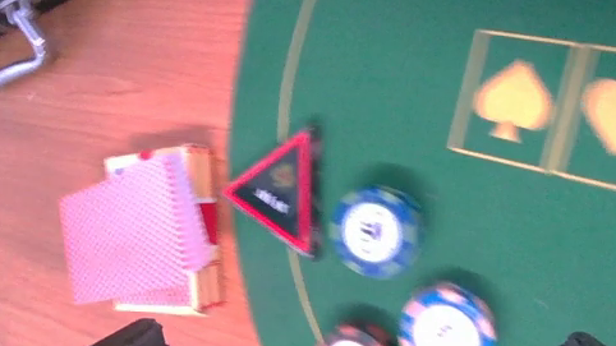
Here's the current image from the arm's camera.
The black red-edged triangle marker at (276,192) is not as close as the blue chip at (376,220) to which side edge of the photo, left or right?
right
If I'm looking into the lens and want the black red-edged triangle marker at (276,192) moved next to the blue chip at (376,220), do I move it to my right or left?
left
